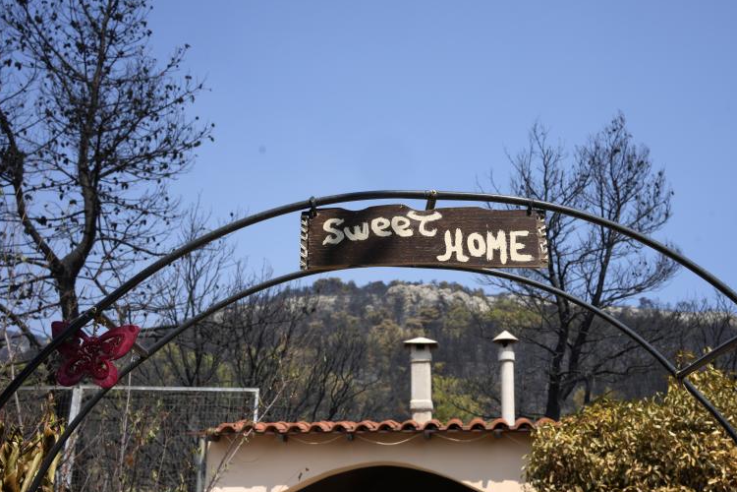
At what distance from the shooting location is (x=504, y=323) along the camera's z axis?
79.0 ft

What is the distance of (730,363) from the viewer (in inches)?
865

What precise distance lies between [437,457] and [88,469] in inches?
156

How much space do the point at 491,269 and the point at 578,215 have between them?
0.55 m

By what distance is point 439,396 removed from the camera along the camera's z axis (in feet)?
95.2

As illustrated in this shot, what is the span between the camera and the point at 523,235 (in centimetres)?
530

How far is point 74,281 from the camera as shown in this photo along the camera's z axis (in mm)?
16003

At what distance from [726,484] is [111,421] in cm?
776

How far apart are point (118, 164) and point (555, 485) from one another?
9711 mm

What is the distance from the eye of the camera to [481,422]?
10.9m

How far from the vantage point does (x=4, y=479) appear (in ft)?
18.2

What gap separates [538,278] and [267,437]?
9057mm

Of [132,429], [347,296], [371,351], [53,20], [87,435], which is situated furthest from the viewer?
[347,296]

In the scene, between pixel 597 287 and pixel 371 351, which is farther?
pixel 371 351

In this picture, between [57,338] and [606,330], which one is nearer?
[57,338]

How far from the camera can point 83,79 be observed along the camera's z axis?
1637 cm

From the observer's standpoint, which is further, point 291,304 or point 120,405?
point 291,304

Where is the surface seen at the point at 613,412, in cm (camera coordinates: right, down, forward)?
(248, 169, 970)

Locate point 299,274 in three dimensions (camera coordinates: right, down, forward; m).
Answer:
(-0.38, 0.15, 5.32)

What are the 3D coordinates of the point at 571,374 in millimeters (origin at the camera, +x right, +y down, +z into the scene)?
(4139, 2616, 19575)

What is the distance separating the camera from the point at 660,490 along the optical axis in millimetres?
8891

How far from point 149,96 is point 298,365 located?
8656mm

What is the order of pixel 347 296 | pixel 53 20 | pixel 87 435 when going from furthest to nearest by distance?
1. pixel 347 296
2. pixel 53 20
3. pixel 87 435
